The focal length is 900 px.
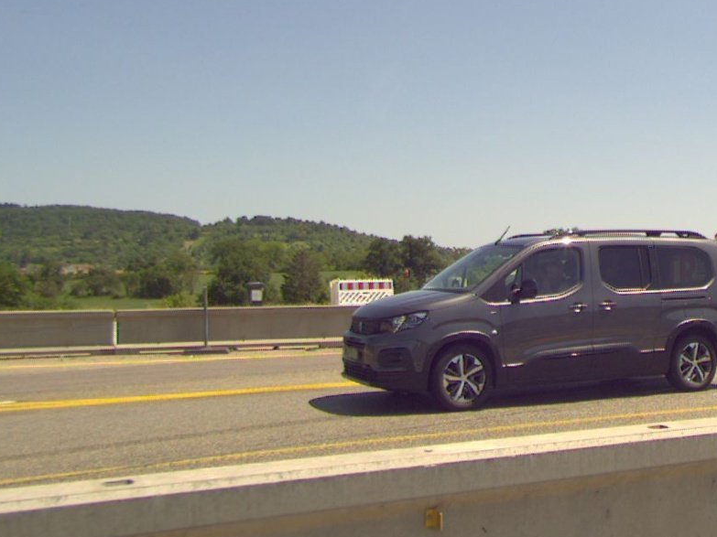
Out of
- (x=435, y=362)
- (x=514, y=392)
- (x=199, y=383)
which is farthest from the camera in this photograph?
(x=199, y=383)

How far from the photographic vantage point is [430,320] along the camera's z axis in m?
9.30

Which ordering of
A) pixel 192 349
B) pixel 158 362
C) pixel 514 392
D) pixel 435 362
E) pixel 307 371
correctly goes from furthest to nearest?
pixel 192 349 → pixel 158 362 → pixel 307 371 → pixel 514 392 → pixel 435 362

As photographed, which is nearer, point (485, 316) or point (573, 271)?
point (485, 316)

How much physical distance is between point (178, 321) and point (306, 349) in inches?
122

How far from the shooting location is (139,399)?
33.6ft

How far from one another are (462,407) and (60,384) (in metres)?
5.08

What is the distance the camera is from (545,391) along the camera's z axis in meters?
9.75

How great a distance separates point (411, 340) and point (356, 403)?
886 mm

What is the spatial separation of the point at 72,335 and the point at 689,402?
12.5 m

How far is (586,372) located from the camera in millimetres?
9773

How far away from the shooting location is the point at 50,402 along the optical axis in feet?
32.8

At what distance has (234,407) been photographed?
9.44 meters

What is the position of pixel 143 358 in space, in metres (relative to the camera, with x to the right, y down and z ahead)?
(-3.28, 1.36, 15.50)

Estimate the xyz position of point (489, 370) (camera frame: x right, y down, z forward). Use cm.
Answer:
(136, 102, 934)

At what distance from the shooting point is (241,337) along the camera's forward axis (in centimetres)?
1826

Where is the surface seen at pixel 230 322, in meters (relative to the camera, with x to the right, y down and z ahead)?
(-2.33, 0.98, 18.32)

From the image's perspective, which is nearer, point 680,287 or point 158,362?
point 680,287

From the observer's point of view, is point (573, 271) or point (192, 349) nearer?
point (573, 271)

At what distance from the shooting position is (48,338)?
17801 millimetres

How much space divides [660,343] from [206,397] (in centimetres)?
501

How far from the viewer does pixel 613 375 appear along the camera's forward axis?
11039mm

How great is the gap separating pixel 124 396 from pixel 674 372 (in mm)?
6432
